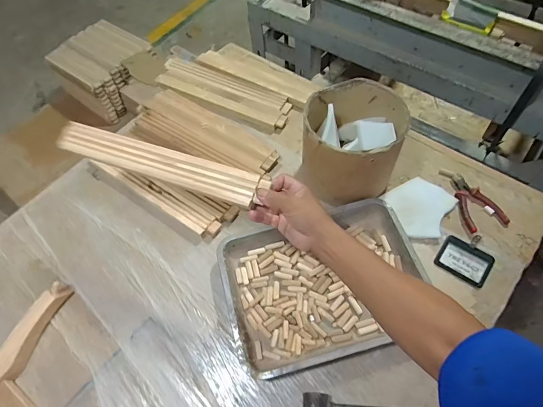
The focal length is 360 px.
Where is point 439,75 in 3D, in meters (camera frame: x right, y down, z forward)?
(0.523, -0.395, 1.135)

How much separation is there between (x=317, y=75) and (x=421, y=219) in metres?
0.93

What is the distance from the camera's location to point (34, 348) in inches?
27.25

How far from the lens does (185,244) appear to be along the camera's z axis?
0.81 metres

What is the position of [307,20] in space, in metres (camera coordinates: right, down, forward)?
(0.128, -0.642, 1.292)

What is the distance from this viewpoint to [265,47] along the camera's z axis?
1.52 m

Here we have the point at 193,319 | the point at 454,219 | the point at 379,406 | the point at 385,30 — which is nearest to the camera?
the point at 379,406

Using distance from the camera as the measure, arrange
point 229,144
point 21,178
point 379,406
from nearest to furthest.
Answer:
point 379,406 < point 229,144 < point 21,178

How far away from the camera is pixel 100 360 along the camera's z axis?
2.260 feet

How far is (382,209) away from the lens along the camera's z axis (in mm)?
784

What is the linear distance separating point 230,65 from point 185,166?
604 millimetres

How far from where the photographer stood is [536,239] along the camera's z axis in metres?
0.76

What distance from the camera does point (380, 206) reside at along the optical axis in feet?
2.58

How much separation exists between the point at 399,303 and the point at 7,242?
34.16 inches

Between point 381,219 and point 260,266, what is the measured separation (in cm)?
28.4

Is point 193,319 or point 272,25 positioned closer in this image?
point 193,319

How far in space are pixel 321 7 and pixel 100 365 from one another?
1.23m

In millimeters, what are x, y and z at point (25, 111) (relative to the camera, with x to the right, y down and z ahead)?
(-1504, -559, 2214)

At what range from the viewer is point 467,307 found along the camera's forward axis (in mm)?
706

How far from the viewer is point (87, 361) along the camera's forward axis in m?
0.69

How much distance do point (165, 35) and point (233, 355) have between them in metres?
2.35

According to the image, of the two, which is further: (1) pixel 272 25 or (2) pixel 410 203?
(1) pixel 272 25

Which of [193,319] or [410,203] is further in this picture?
[410,203]
